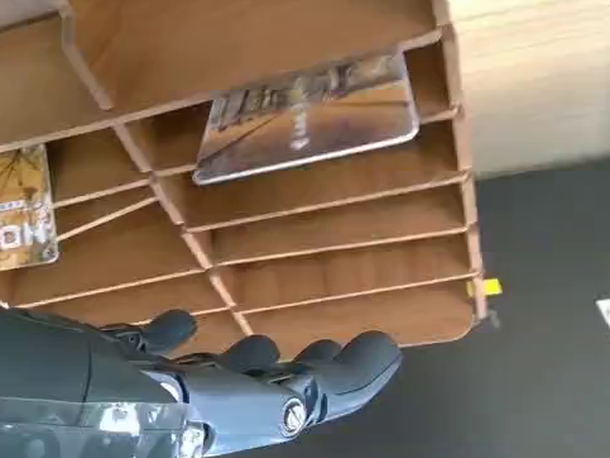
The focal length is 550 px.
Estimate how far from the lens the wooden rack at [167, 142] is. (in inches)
7.1 inches.
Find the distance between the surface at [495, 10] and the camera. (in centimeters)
25.7 centimeters.
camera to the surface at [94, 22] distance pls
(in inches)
6.3 inches.
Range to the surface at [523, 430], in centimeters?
28.0 centimeters.
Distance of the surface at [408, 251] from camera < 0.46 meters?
Yes.
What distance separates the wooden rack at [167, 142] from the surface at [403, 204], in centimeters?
8.7 centimeters.
